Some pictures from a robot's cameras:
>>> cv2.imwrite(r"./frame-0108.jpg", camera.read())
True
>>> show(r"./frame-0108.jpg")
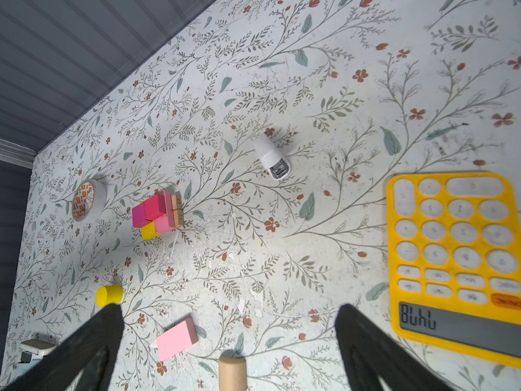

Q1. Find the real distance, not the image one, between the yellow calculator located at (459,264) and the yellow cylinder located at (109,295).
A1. ~44.8 centimeters

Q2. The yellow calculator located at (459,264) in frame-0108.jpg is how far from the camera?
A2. ~20.9 centimeters

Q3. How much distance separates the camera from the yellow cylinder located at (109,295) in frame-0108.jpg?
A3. ~33.8 centimeters

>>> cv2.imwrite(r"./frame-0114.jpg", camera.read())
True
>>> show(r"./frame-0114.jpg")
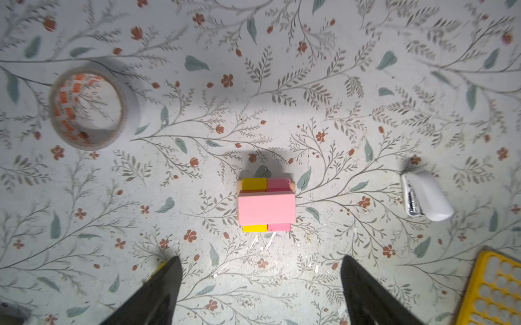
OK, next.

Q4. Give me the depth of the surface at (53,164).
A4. ~23.7 centimeters

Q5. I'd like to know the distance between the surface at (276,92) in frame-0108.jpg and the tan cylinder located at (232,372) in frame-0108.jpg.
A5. ~35.0 centimeters

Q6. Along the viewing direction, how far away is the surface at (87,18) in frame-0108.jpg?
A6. ~41.6 centimeters

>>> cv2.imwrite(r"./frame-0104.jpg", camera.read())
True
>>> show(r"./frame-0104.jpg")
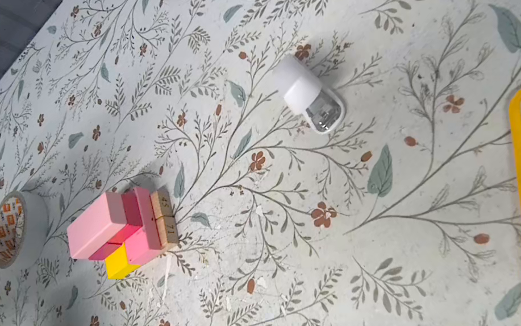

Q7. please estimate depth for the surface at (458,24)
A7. ~24.3 centimeters

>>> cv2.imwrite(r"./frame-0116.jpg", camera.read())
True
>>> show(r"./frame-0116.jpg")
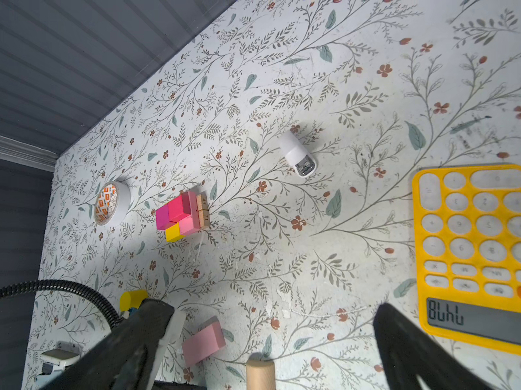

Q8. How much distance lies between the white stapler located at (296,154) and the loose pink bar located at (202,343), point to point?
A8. ~25.9 centimeters

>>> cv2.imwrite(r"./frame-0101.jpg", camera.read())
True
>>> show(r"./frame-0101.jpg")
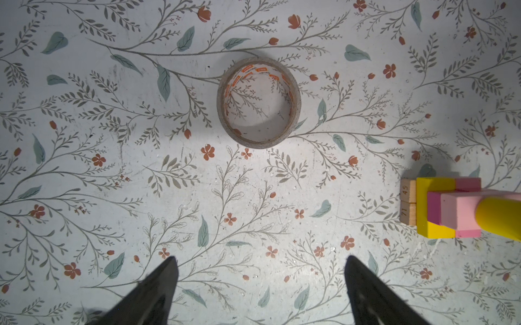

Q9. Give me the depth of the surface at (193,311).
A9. ~22.1 centimeters

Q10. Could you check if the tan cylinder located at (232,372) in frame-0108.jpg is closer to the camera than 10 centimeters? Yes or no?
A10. no

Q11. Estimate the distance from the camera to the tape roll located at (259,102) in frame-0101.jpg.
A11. ~21.8 centimeters

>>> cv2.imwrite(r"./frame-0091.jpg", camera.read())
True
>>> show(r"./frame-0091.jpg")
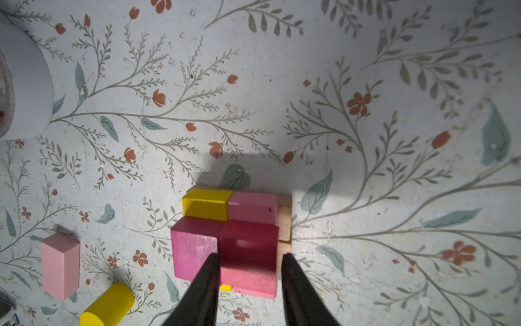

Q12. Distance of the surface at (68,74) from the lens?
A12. ~15.0 centimeters

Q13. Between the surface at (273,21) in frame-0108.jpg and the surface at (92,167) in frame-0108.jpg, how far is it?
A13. ~49.6 centimeters

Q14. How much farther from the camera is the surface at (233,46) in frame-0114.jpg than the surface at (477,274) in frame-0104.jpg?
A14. 3.5 centimeters

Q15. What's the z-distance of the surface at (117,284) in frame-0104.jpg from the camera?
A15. ~39.1 centimeters

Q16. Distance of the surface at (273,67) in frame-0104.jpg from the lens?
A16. ~33.1 centimeters

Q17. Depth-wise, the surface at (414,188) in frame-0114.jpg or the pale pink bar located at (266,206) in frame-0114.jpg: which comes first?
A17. the pale pink bar located at (266,206) in frame-0114.jpg

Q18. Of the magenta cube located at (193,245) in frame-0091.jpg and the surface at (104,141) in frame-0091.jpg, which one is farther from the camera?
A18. the surface at (104,141) in frame-0091.jpg

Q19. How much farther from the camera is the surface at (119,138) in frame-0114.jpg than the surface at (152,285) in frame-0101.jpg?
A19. 15.8 centimeters

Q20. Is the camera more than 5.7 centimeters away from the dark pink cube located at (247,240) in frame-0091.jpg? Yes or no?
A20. yes

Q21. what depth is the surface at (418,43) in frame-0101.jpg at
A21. ~22.0 centimeters

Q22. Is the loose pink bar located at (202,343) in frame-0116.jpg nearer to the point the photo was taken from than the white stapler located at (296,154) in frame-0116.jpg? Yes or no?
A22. no

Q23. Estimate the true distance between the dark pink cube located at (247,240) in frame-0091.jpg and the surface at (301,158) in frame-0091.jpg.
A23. ~6.0 centimeters

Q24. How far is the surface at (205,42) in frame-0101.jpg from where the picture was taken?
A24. ~21.5 centimeters

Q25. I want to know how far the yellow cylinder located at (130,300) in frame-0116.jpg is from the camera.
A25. ~36.3 centimeters

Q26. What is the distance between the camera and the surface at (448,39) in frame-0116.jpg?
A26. ~23.4 centimeters

